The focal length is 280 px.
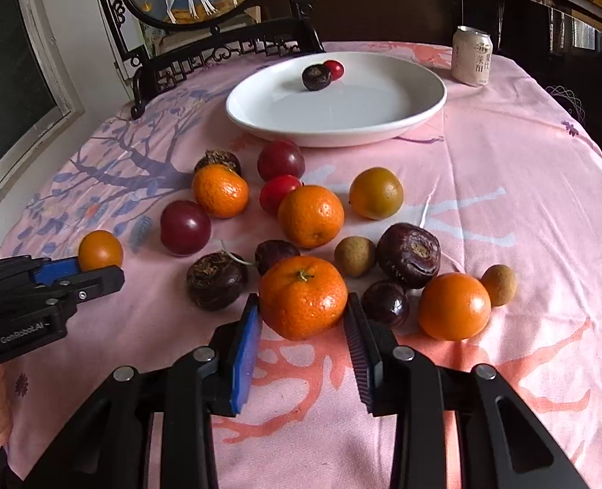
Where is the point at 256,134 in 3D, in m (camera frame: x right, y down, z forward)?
(-0.042, -0.103, 0.247)

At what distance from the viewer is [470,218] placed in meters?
0.18

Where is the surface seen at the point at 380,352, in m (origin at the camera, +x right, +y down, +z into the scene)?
(0.023, 0.032, 0.077)

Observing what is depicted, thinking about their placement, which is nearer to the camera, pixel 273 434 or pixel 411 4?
pixel 273 434

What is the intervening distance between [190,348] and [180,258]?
0.07m

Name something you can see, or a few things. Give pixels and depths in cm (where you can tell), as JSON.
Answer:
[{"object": "carved dark chair", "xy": [218, 56], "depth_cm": 45.0}, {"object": "plate", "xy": [354, 124]}, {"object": "tangerine", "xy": [303, 297], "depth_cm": 10.2}]

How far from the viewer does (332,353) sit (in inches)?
5.60

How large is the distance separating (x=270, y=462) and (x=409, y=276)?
122mm

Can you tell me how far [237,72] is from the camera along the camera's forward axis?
18.51 inches

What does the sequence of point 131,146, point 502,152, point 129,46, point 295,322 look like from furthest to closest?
point 129,46
point 131,146
point 502,152
point 295,322

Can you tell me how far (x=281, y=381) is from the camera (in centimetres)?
13.5

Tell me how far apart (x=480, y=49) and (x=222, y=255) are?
1.403ft

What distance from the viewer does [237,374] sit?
7.1 cm

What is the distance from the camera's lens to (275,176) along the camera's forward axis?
21.0cm

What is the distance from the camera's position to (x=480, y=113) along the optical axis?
0.26 m

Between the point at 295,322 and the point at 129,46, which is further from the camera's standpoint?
the point at 129,46

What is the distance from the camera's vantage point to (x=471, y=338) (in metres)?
0.13

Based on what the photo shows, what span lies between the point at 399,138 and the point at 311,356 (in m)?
0.21
